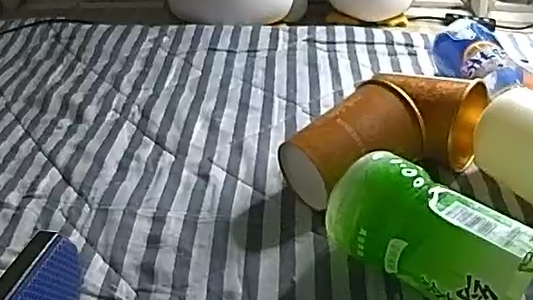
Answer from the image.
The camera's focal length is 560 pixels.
Is the green cup at [471, 257]'s width under 9cm?
yes
In this picture, how far from the camera is the brown cup at [376, 114] in centimetres?
37.7cm
Straight-line distance, the brown cup at [376, 114] to the green cup at [471, 257] in centimetres?
13.5cm
